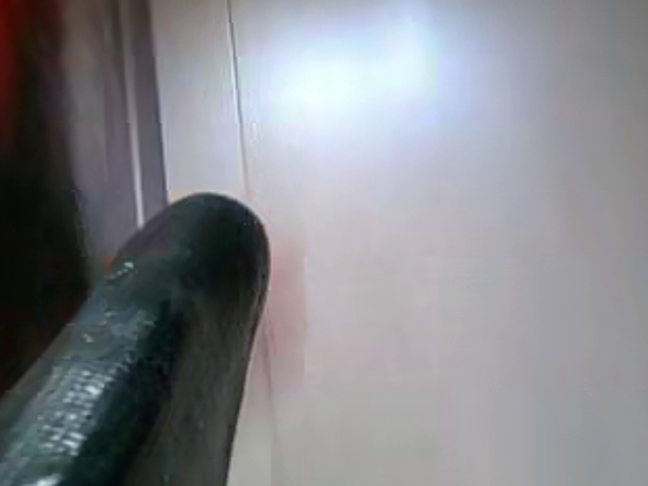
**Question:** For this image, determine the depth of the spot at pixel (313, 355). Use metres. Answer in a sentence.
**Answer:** From where the picture was taken, the spot at pixel (313, 355) is about 0.799 metres away.

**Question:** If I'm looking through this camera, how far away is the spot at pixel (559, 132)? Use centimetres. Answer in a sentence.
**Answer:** The depth of the spot at pixel (559, 132) is 79.6 centimetres.

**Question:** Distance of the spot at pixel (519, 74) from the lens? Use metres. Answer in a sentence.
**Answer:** Along the camera's viewing axis, the spot at pixel (519, 74) is 0.824 metres out.

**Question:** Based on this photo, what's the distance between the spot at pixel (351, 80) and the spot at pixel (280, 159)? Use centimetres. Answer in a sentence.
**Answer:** Between the spot at pixel (351, 80) and the spot at pixel (280, 159), the distance is 10.9 centimetres.

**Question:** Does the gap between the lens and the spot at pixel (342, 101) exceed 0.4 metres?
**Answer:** yes

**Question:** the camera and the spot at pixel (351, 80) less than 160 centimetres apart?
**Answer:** yes

